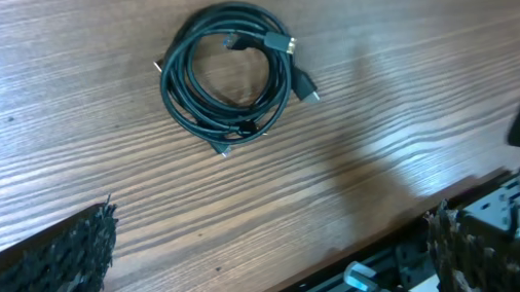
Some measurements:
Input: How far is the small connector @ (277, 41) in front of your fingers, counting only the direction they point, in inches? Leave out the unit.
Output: 7.8
